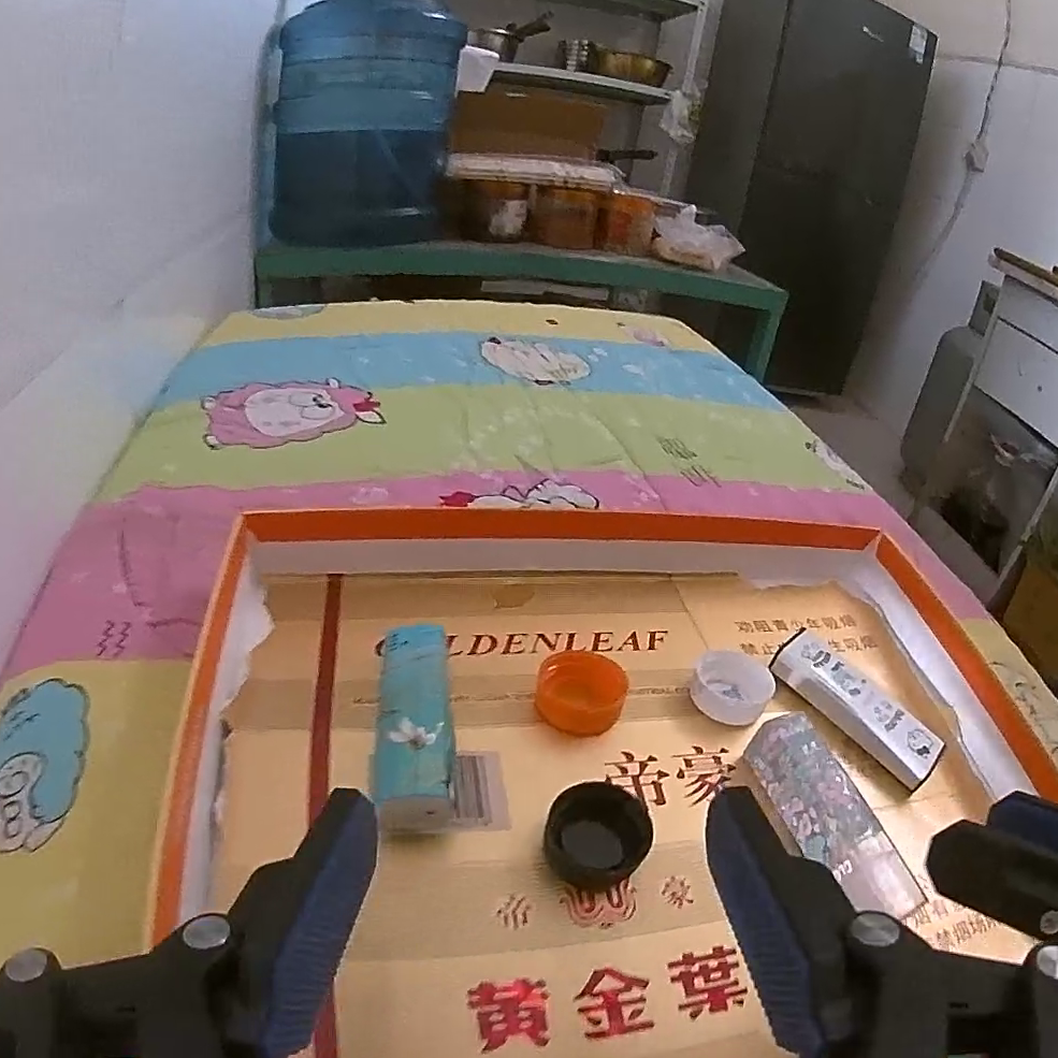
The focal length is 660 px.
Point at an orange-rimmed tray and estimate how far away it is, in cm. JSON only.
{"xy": [553, 521], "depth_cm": 27.0}
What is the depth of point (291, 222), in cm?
75.7
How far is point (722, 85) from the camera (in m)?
1.480
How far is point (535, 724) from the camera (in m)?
0.219
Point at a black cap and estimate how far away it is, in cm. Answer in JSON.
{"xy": [599, 832], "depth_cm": 18.6}
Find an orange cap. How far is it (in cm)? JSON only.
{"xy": [579, 693], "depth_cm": 22.3}
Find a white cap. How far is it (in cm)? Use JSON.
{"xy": [730, 684], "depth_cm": 22.8}
